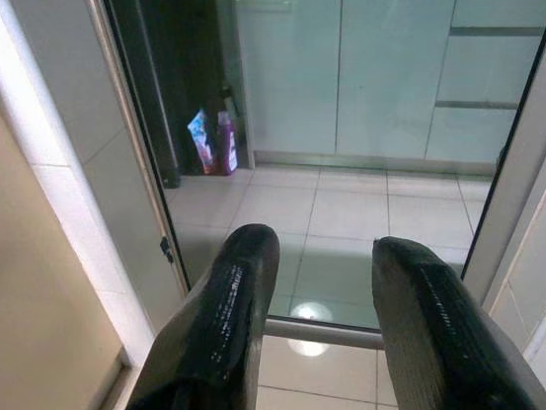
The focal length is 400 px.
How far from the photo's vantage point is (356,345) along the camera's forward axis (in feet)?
3.034

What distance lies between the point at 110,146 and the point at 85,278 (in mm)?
264

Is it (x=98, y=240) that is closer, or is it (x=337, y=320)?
(x=98, y=240)

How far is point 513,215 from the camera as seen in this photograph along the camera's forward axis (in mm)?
623

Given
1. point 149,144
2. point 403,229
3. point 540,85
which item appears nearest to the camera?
point 540,85

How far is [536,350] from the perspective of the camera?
615 mm

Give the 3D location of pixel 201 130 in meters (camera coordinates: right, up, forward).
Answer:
(-0.241, 0.250, 1.356)

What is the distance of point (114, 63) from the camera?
63.2cm

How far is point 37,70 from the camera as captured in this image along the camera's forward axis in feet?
1.669

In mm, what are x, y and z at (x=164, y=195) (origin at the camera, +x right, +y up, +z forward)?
(-220, 19, 812)

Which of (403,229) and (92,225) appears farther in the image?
(403,229)

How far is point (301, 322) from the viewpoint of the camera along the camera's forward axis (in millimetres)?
964

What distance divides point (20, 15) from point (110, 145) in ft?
0.715

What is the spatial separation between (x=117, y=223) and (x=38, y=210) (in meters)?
0.118

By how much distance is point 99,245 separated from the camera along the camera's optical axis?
0.694m

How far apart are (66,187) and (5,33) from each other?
0.225m

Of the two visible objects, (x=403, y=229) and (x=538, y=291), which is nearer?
(x=538, y=291)

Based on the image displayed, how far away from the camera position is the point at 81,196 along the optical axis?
0.627 metres

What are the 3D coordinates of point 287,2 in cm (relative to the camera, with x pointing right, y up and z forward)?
(4.3, 58.9, 115.4)

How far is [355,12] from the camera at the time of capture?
3.685 ft

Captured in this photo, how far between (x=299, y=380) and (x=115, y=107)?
67.6 centimetres

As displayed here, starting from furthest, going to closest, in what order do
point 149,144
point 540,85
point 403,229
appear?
1. point 403,229
2. point 149,144
3. point 540,85

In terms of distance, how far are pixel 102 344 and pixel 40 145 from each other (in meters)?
0.436
